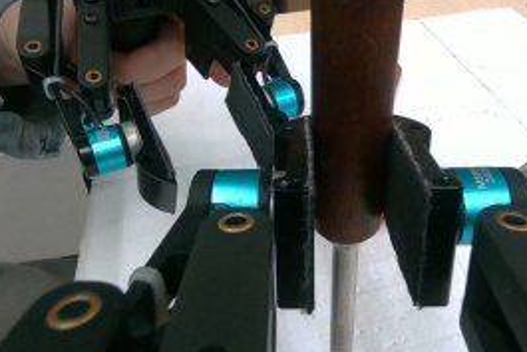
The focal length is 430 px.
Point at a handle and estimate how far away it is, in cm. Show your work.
Position in the image: (358, 56)
Opposite edges: (313, 71), (398, 71)
Apparent span = 398 - 313 = 85 px
Real span ~ 1.7 cm
Distance from the camera = focal length * real span / apparent span = 430 * 1.7 / 85 = 8.6 cm
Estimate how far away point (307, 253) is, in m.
0.077
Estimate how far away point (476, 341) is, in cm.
7.0
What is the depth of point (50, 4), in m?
0.160
